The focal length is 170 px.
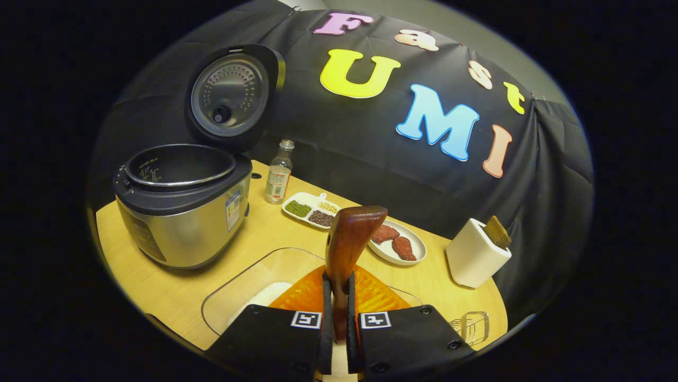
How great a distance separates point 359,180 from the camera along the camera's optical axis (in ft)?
2.51

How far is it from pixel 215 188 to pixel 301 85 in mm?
729

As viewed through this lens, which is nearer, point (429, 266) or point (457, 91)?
point (429, 266)

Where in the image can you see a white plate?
(385, 250)

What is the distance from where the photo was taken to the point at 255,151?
756mm

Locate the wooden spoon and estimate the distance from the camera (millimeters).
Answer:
(349, 249), 97 millimeters

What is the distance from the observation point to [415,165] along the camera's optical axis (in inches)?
28.14

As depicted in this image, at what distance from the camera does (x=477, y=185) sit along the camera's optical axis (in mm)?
698

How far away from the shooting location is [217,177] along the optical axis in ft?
0.60

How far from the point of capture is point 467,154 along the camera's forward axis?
652 millimetres

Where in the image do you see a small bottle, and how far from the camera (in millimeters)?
[278,172], 433 millimeters

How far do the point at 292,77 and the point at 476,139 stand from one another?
99.1 cm

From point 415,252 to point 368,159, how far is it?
47.9 cm

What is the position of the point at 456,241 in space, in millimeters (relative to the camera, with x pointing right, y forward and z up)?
(391, 455, -179)

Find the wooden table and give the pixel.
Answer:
[164, 289]

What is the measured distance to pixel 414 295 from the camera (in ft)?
0.92

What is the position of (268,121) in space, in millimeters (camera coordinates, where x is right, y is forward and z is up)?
(-131, 265, 151)

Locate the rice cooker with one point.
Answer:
[183,212]

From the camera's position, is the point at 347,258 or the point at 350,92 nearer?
the point at 347,258

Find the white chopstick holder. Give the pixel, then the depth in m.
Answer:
(474,254), 0.318 m

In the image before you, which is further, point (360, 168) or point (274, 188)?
point (360, 168)

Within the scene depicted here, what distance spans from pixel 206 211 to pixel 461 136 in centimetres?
96.6

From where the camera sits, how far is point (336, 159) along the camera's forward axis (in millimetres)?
745
